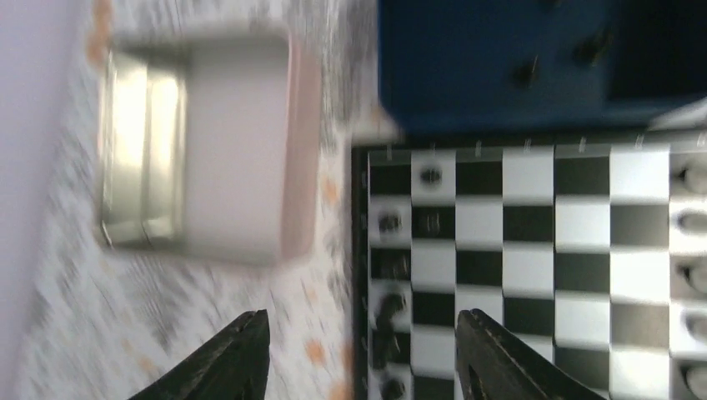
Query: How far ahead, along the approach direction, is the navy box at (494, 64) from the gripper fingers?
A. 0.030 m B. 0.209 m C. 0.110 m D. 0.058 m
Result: B.
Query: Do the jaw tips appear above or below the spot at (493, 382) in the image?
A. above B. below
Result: A.
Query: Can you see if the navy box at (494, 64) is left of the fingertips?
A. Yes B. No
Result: B.
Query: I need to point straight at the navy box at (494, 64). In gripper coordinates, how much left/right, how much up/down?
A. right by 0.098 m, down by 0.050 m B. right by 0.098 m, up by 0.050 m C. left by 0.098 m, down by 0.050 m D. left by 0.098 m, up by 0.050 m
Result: B.
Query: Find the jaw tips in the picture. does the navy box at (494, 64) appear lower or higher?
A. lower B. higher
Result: B.
